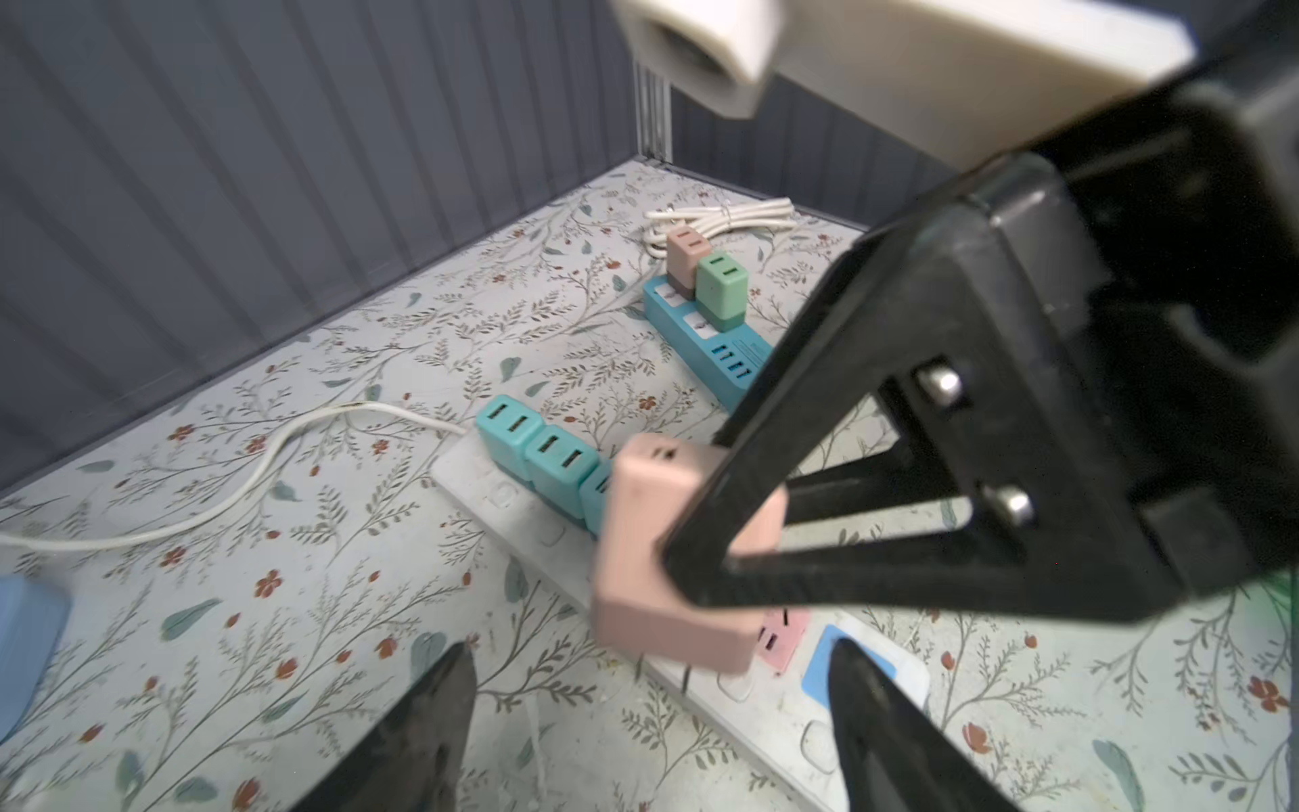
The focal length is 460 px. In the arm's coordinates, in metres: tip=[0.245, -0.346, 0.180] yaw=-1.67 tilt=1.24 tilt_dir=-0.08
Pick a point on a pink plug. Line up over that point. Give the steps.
Pink plug: at (653, 555)
Where the gripper would land: (675, 790)
Error right in the picture ~ 0.002 m
Error up in the picture ~ 0.020 m
Picture right, in the arm's axes = (cos(yaw), sin(yaw)) = (cos(-1.67), sin(-1.67)) = (-0.099, -0.995)
Picture up, in the arm's axes = (-sin(yaw), cos(yaw)) = (0.995, -0.099)
Move = error right * picture right + error up * picture up = 0.002 * (-0.099, -0.995) + 0.020 * (0.995, -0.099) = (0.020, -0.004) m
Goal = tip + move = (0.245, -0.346) + (0.020, -0.004) = (0.265, -0.350) m
Length of the move = sqrt(0.020**2 + (-0.004)**2) = 0.02040 m
Lined up to begin with (within 0.02 m)? 0.02040 >= 0.02, so no
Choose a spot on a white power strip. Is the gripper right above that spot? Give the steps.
White power strip: at (766, 709)
Where the gripper would land: (675, 790)
Error right in the picture ~ 0.044 m
Error up in the picture ~ 0.023 m
Picture right, in the arm's axes = (cos(yaw), sin(yaw)) = (cos(-1.67), sin(-1.67)) = (-0.099, -0.995)
Picture up, in the arm's axes = (-sin(yaw), cos(yaw)) = (0.995, -0.099)
Move = error right * picture right + error up * picture up = 0.044 * (-0.099, -0.995) + 0.023 * (0.995, -0.099) = (0.019, -0.046) m
Goal = tip + move = (0.245, -0.346) + (0.019, -0.046) = (0.264, -0.392) m
Length of the move = sqrt(0.019**2 + (-0.046)**2) = 0.050 m
Lined up (within 0.02 m)? 0.050 >= 0.02, so no
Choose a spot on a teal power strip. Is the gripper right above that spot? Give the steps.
Teal power strip: at (702, 330)
Where the gripper would land: (675, 790)
Error right in the picture ~ 0.039 m
Error up in the picture ~ 0.278 m
Picture right, in the arm's axes = (cos(yaw), sin(yaw)) = (cos(-1.67), sin(-1.67)) = (-0.099, -0.995)
Picture up, in the arm's axes = (-sin(yaw), cos(yaw)) = (0.995, -0.099)
Move = error right * picture right + error up * picture up = 0.039 * (-0.099, -0.995) + 0.278 * (0.995, -0.099) = (0.273, -0.066) m
Goal = tip + move = (0.245, -0.346) + (0.273, -0.066) = (0.518, -0.412) m
Length of the move = sqrt(0.273**2 + (-0.066)**2) = 0.281 m
Lined up (within 0.02 m)? 0.281 >= 0.02, so no
